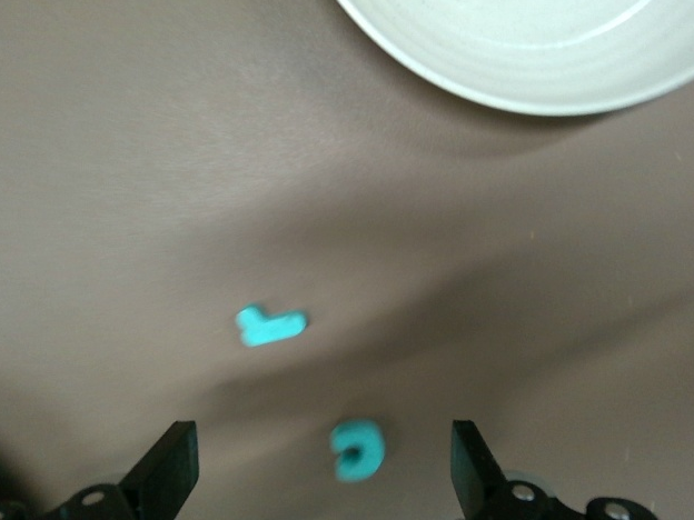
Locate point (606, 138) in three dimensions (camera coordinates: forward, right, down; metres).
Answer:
(0.184, 0.112, -0.053)

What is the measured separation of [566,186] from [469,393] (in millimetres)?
103

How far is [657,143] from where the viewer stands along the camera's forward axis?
0.185 m

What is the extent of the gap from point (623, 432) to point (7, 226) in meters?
0.290

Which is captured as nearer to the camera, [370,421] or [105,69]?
[105,69]

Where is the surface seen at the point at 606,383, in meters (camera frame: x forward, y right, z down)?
(0.200, 0.123, 0.059)

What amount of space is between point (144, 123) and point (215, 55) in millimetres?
39

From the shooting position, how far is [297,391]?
7.60 inches

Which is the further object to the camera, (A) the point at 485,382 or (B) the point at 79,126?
(A) the point at 485,382

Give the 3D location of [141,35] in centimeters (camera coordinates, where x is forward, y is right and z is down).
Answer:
(16.7, -7.9, -8.6)

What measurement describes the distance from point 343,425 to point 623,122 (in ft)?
0.596

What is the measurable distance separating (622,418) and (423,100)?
177mm

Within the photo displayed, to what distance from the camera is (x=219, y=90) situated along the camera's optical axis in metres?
0.171

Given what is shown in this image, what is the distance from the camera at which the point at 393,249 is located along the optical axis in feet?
0.609

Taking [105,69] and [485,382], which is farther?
[485,382]

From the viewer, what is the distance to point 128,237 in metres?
0.178

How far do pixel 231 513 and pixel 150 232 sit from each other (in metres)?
0.135

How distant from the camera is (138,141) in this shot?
0.173 meters

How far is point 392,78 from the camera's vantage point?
0.574 feet

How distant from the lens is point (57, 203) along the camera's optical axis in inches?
6.87

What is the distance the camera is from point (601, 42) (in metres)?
0.175
